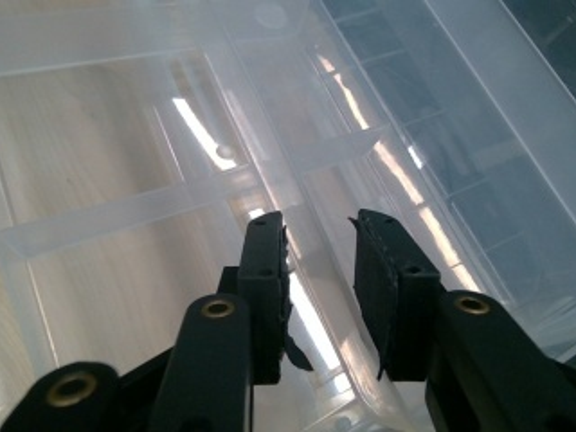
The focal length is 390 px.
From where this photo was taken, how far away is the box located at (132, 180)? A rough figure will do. Looks like 11 in.
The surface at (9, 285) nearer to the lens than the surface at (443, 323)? No.
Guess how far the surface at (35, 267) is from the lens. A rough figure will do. Approximately 10 in.
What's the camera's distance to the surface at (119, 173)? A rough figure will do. Somewhere near 11 in.
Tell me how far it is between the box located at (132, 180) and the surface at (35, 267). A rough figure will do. They're about 3 in apart.
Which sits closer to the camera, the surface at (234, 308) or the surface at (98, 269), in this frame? The surface at (234, 308) is in front.
